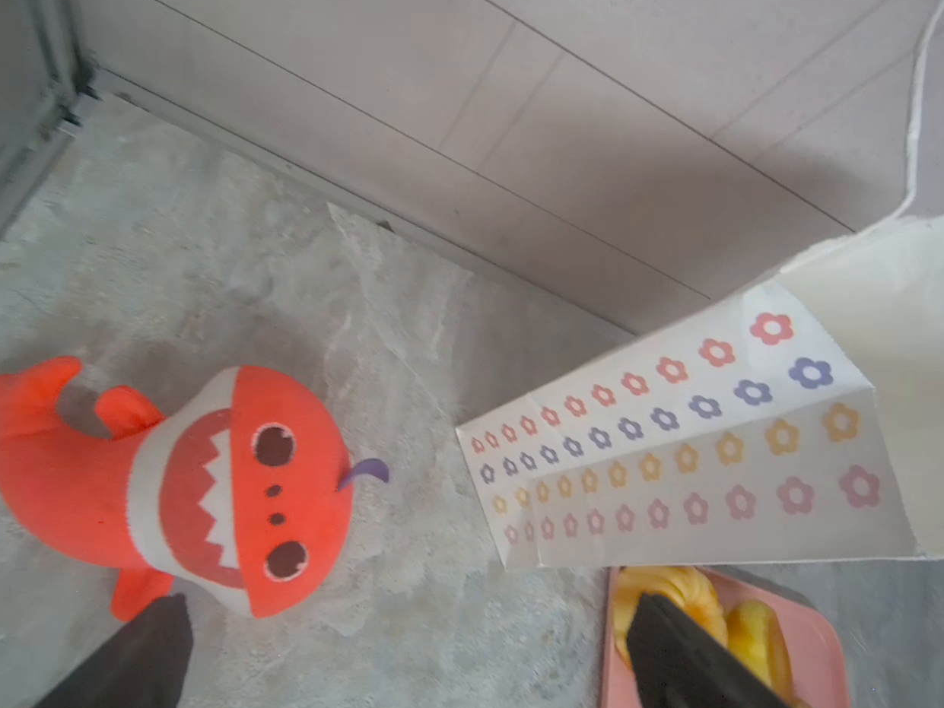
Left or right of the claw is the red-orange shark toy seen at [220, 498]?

left

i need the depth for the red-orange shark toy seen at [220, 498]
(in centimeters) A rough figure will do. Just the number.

26

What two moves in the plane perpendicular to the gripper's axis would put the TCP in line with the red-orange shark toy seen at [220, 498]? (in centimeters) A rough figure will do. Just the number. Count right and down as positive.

[-10, 11]

